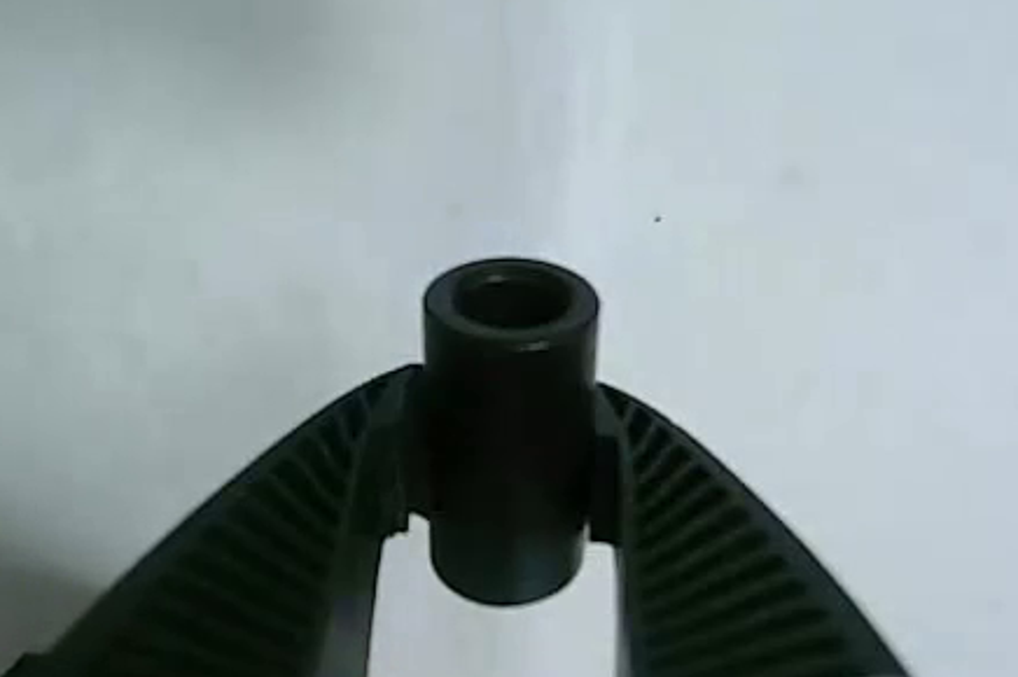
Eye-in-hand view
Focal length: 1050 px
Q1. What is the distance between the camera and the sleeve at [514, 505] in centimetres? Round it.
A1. 13

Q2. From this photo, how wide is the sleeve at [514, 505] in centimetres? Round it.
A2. 2

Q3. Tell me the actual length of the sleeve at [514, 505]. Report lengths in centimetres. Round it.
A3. 5

